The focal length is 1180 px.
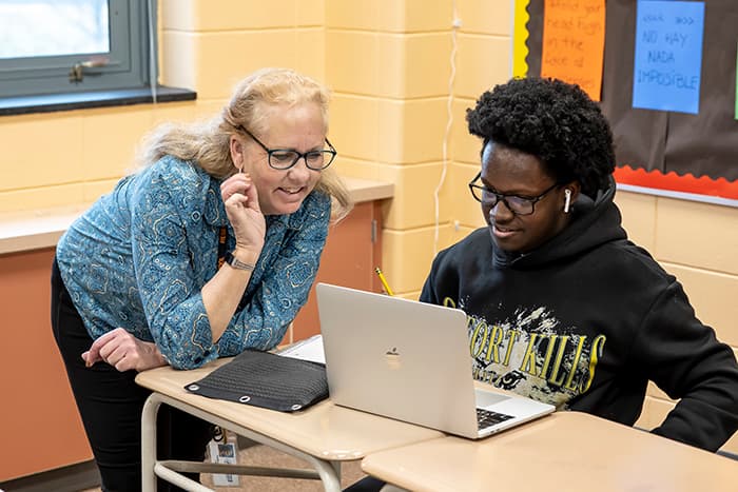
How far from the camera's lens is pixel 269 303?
2.19m

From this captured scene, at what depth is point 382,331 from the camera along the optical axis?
180 centimetres

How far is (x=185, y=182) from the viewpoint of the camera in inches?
81.8

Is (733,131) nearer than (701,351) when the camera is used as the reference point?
No

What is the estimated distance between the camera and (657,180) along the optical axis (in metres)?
3.20

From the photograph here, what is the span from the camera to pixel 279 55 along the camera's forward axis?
3.71 metres

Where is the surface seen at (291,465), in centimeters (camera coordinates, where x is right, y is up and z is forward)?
(-23, -65, 350)

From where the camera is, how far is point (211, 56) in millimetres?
3551

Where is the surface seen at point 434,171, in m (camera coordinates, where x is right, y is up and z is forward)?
(0.21, 0.24, 3.78)

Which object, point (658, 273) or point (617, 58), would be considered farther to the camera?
point (617, 58)

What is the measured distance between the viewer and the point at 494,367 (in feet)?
6.91

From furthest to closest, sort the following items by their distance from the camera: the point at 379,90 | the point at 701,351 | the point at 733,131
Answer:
1. the point at 379,90
2. the point at 733,131
3. the point at 701,351

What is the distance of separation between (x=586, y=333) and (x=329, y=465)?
0.53 meters

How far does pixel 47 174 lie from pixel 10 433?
72 centimetres

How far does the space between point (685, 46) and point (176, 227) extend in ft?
5.32

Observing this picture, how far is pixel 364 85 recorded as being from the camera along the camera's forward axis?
3.77 metres

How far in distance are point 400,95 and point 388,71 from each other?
0.09 metres

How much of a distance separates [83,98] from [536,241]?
1.74 metres

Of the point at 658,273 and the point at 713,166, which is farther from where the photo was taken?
the point at 713,166

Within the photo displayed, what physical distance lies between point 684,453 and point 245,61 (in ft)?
7.38

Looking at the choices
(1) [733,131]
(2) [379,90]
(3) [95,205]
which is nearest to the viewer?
(3) [95,205]

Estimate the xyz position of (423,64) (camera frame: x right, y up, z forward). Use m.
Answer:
(0.17, 0.57, 3.67)

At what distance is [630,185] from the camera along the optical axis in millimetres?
3266
